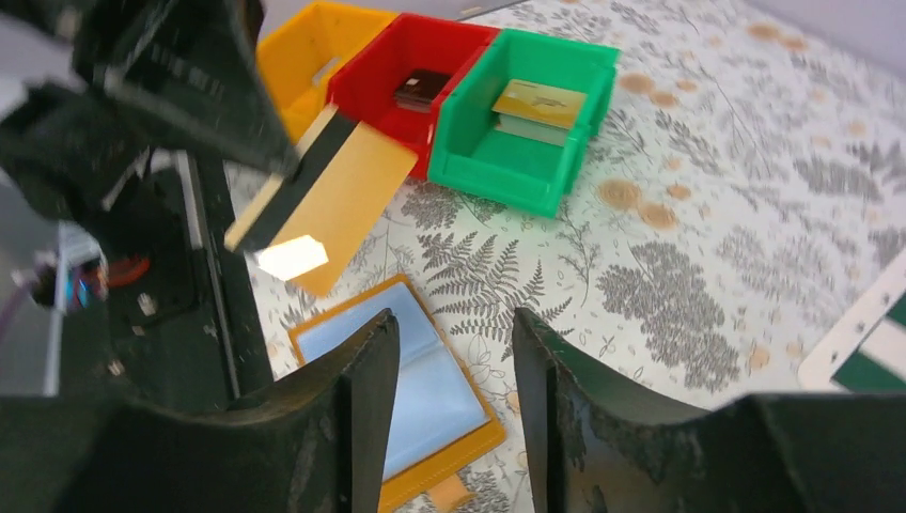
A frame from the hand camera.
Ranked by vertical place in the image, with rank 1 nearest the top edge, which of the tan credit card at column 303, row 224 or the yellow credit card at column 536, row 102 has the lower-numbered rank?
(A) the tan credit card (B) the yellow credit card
(B)
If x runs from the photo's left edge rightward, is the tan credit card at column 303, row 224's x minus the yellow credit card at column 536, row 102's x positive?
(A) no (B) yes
(A)
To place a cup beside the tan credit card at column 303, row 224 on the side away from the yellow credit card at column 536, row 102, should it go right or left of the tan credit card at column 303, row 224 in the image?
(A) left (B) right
(A)
